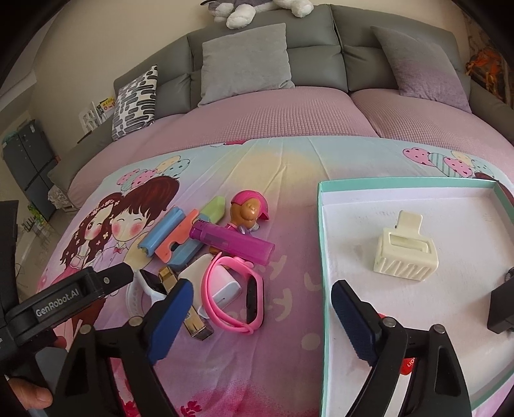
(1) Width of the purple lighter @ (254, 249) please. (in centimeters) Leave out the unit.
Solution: 1.9
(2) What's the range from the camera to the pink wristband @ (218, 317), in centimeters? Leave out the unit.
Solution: 13.0
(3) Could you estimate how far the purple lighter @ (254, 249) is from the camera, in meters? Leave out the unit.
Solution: 0.155
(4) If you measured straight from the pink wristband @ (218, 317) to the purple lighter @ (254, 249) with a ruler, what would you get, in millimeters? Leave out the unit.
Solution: 60
